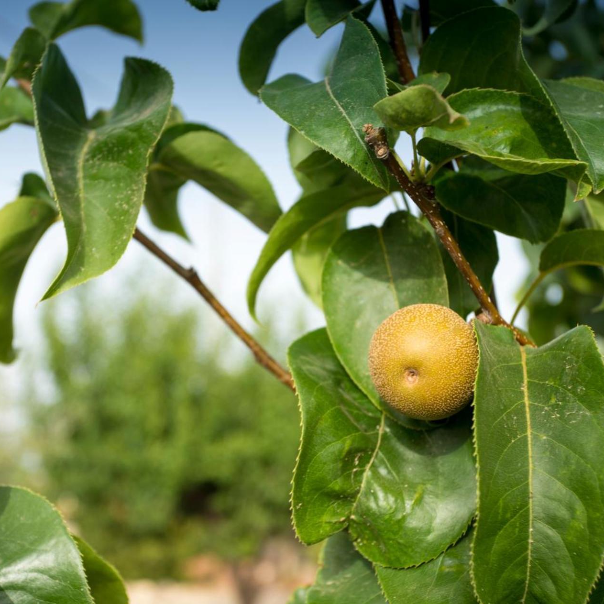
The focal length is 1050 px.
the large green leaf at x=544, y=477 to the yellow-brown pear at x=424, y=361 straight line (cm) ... 6
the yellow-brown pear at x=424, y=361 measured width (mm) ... 39
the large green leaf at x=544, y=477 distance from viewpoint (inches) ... 14
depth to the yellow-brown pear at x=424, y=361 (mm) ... 376
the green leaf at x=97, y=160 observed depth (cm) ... 43
